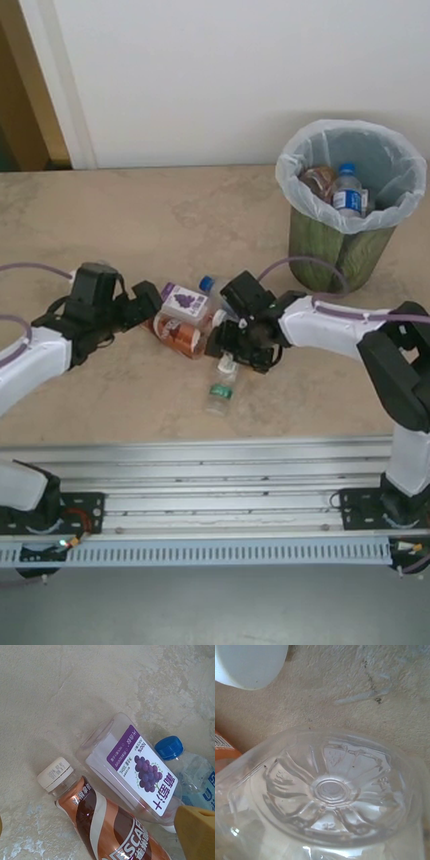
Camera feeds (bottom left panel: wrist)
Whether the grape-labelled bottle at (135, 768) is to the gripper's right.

yes

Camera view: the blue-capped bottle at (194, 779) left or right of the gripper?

right

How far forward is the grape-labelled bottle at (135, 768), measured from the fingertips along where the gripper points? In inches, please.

3.4 in

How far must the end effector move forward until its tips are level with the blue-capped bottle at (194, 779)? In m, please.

0.106 m

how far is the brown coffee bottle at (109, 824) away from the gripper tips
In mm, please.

66 mm

